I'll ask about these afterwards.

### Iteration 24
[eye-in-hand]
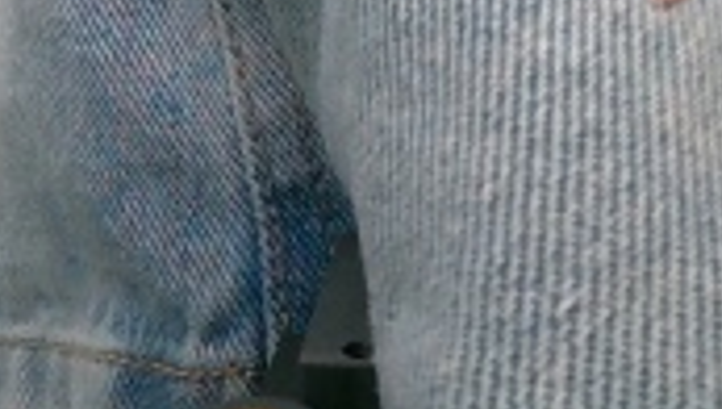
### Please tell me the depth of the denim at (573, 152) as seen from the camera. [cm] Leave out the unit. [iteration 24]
6.7

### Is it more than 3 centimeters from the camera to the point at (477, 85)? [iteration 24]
Yes.


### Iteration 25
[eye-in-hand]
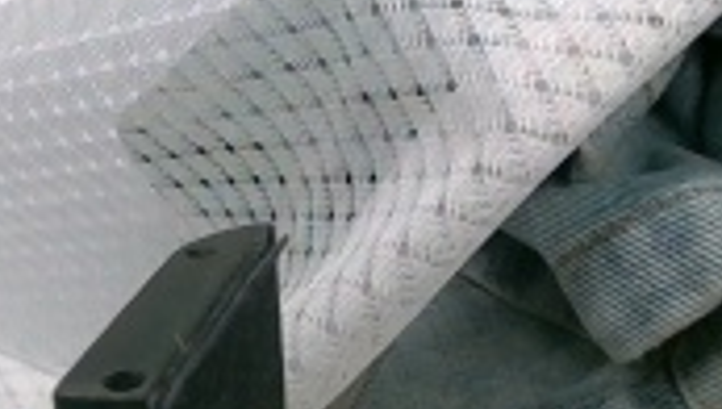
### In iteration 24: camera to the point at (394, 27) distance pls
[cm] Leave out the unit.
7.6

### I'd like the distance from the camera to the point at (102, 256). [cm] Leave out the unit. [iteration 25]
20.6

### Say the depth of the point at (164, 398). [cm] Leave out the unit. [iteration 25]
6.7

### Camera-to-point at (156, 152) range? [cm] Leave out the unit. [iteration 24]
11.0

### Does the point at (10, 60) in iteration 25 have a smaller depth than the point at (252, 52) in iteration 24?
No.

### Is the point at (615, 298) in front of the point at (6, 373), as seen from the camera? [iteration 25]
Yes.

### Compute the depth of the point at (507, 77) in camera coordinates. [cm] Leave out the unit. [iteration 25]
12.6

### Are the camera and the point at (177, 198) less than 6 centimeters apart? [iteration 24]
No.

